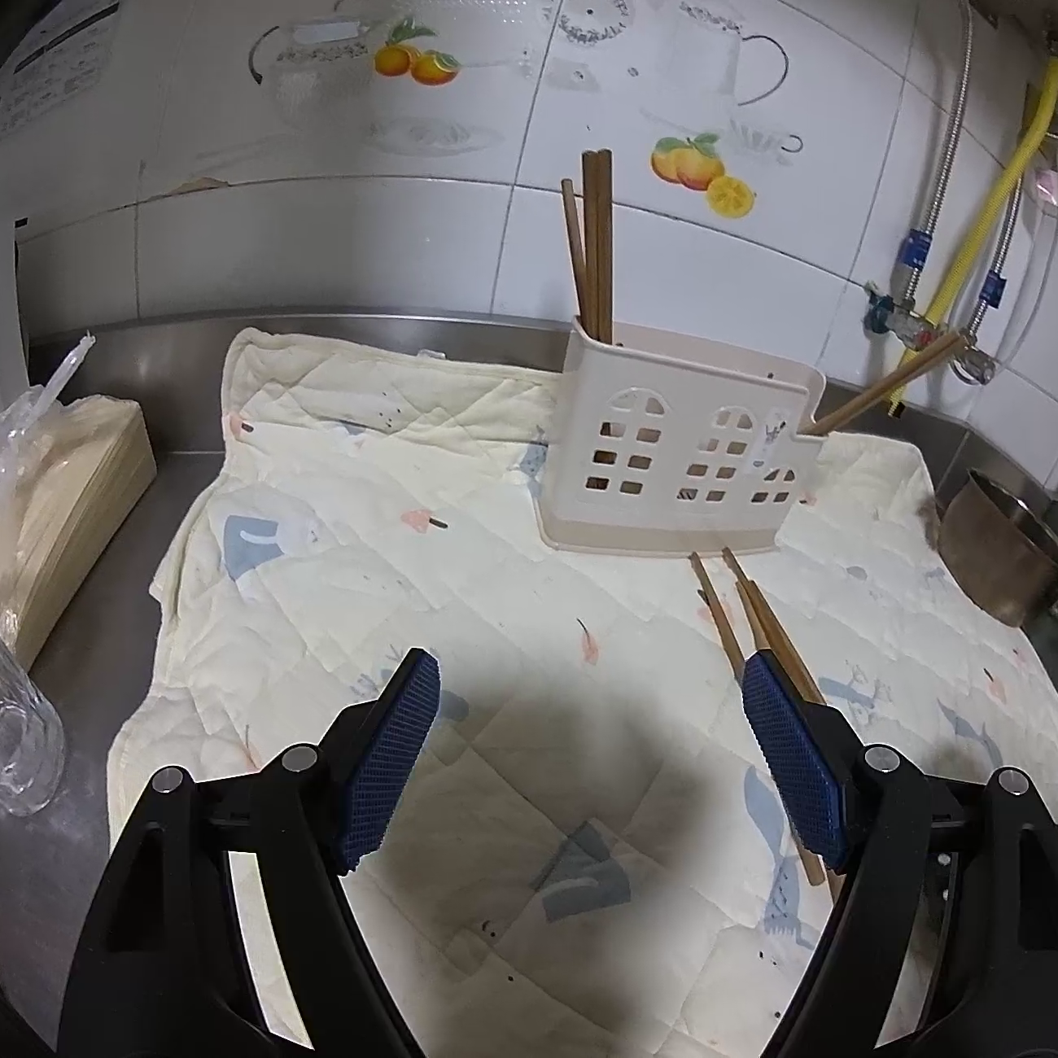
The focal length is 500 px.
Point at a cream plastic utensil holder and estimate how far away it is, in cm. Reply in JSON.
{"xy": [678, 449], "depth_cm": 30.3}
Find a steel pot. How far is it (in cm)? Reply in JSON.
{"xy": [1013, 567], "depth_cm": 35.5}
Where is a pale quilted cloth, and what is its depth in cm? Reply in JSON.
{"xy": [583, 876], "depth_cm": 17.2}
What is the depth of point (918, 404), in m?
0.53
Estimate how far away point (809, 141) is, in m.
0.31
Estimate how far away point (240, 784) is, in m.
0.06
